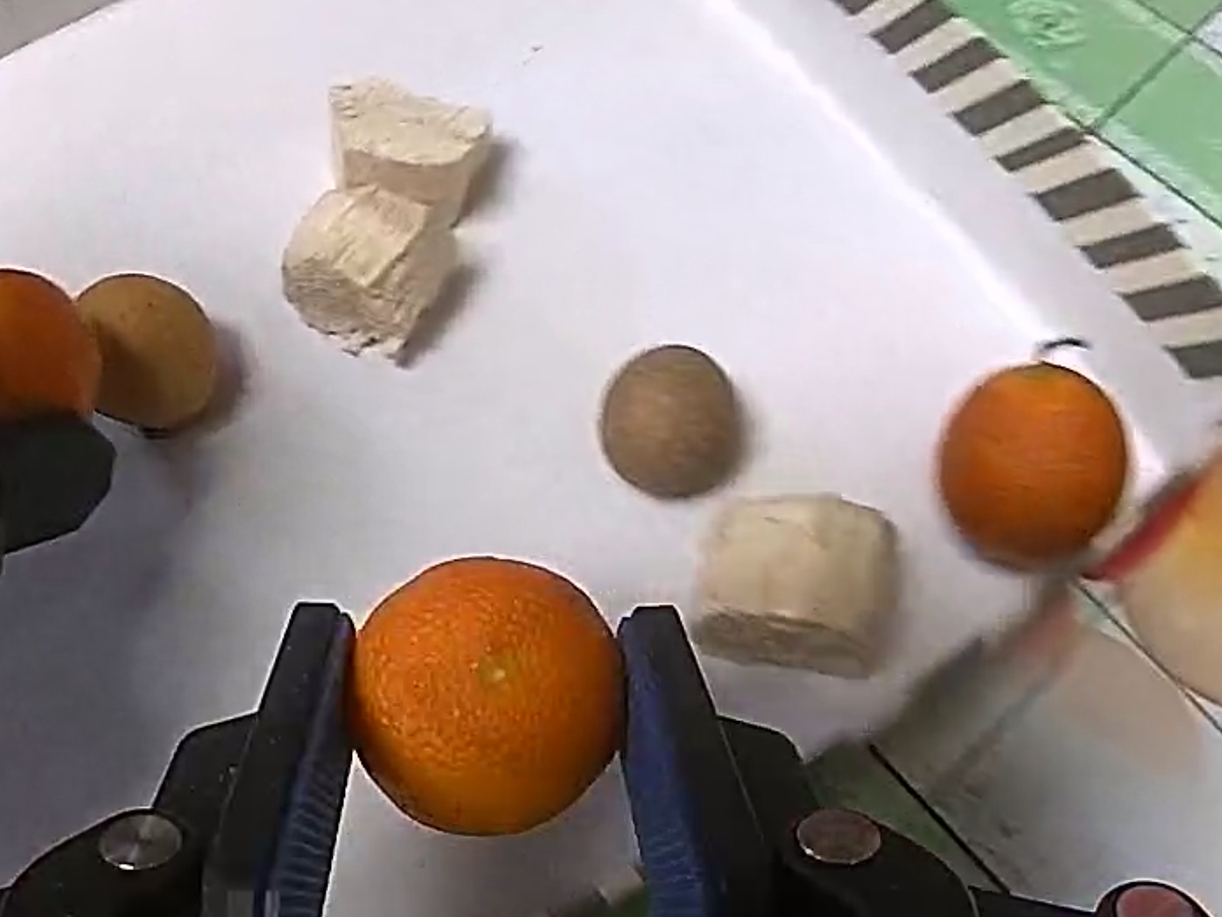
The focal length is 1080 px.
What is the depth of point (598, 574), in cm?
16.3
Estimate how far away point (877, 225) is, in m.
0.19
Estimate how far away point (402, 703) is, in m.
0.10
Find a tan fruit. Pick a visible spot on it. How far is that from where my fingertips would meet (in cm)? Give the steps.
Where the fingertips would meet: at (486, 655), depth ≈ 12.9 cm
Tan fruit: at (148, 346), depth ≈ 16.9 cm
Forward = object depth - fingertip depth = 16.9 - 12.9 = 4.0 cm
Right of the fingertips ≈ -5.4 cm
Down from the fingertips ≈ -3.8 cm
Total distance = sqrt(forward^2 + right^2 + down^2) = sqrt(4.0^2 + (-5.4)^2 + (-3.8)^2) = 7.7 cm
